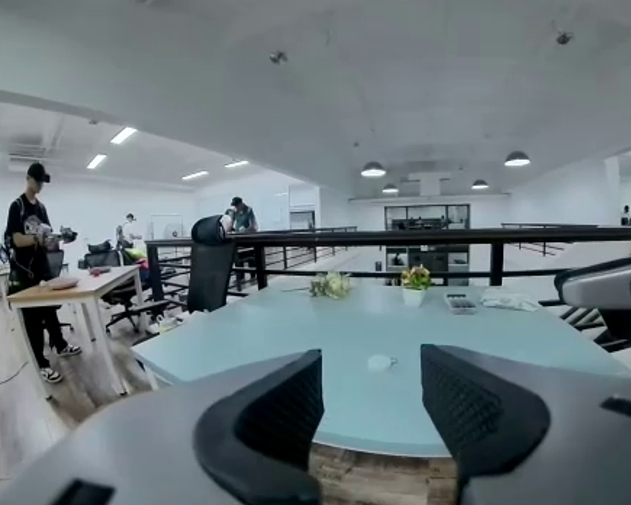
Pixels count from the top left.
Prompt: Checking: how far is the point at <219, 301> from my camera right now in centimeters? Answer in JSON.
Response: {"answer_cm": 126}

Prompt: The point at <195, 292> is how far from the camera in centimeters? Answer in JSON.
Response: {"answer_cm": 141}

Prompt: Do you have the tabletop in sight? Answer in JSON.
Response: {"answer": true}

